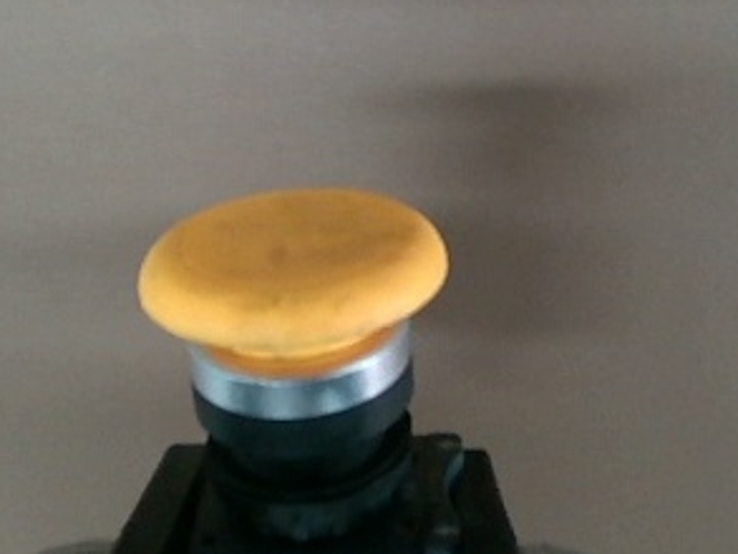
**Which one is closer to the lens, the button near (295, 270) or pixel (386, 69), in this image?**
button near (295, 270)

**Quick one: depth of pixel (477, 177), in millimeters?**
246

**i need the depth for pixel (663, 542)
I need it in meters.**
0.286

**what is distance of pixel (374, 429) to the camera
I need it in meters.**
0.132

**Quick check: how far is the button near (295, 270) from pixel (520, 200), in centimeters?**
13.2

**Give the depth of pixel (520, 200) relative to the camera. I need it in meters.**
0.247

